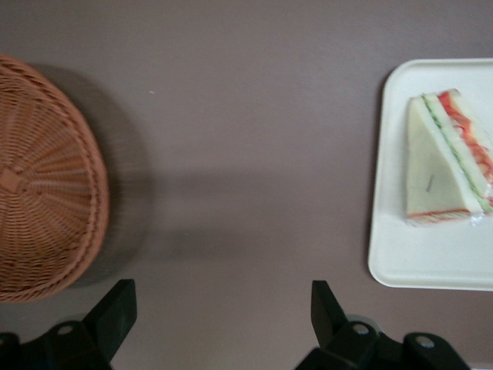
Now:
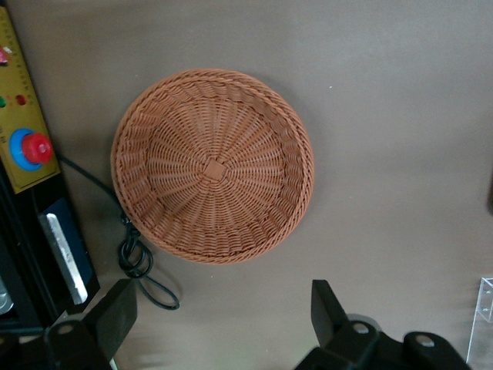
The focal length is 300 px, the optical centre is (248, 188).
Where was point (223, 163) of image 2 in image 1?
[19, 173]
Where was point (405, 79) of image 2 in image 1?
[240, 88]
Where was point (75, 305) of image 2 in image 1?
out of view
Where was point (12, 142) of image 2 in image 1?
out of view
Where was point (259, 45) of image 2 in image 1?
[65, 35]
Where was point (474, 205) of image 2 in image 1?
[345, 261]
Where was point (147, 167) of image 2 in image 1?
out of view
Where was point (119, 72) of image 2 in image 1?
out of view
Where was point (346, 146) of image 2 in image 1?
[174, 167]
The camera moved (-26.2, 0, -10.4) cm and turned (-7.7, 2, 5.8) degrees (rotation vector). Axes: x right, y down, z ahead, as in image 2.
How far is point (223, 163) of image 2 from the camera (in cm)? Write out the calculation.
Same point in image 1: (19, 173)
Lens distortion: small
Corrected for the turn = (19, 173) rotated by (7.7, -2, -5.8) degrees = (-3, 156)
Disparity in x = -3 - 223 = -226 px
Pixels from centre = -3 - 248 = -251 px
Depth = (focal length * move right - pixels from centre * move ahead) / disparity = (300 * (-26.2) - (-251) * (-10.4)) / (-226) = (-7860 - 2610.4) / (-226) = -10470.4 / (-226) = 46.3 cm
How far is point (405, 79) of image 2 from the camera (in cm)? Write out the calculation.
Same point in image 1: (240, 88)
Lens distortion: small
Corrected for the turn = (240, 88) rotated by (7.7, -2, -5.8) degrees = (216, 43)
Disparity in x = 216 - 405 = -189 px
Pixels from centre = 216 - 248 = -32 px
Depth = (focal length * move right - pixels from centre * move ahead) / disparity = (300 * (-26.2) - (-32) * (-10.4)) / (-189) = (-7860 - 332.8) / (-189) = -8192.8 / (-189) = 43.3 cm
